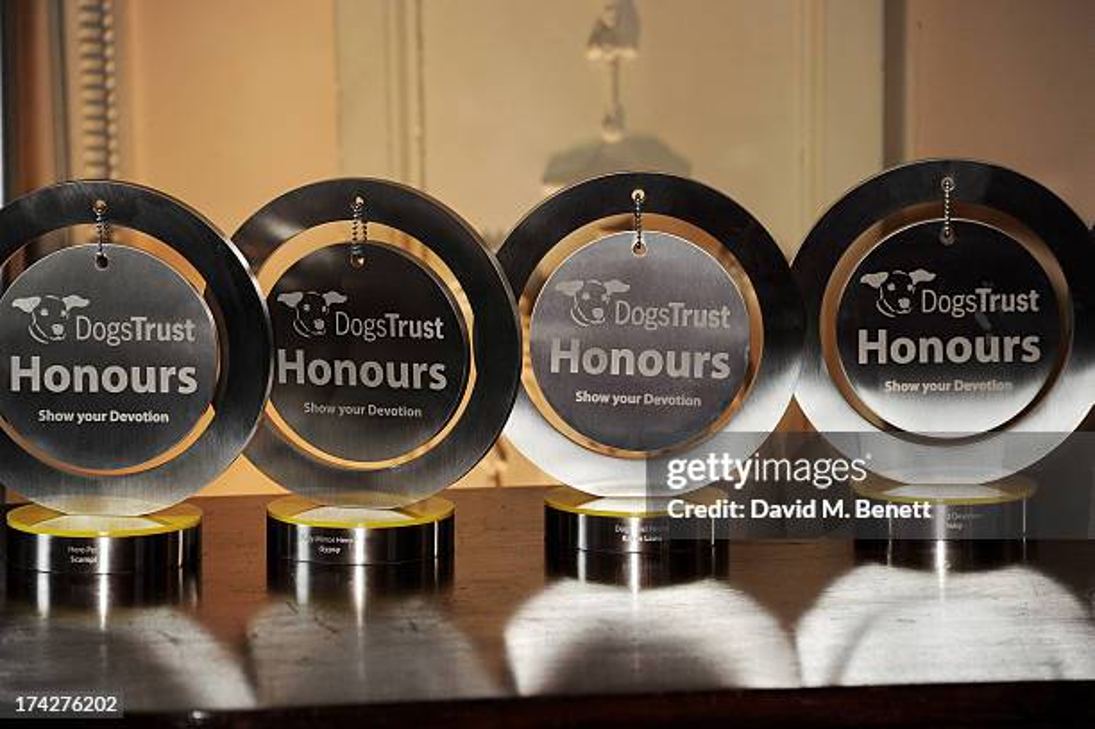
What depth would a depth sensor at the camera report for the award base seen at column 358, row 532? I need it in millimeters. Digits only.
994

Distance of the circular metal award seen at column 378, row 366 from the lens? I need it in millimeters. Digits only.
1003

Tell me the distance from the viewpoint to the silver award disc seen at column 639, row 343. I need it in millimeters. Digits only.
1015

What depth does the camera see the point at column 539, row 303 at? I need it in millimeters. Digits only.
1017

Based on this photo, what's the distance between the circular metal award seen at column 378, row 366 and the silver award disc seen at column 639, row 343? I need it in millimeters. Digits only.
121

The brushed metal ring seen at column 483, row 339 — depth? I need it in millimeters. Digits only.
1002

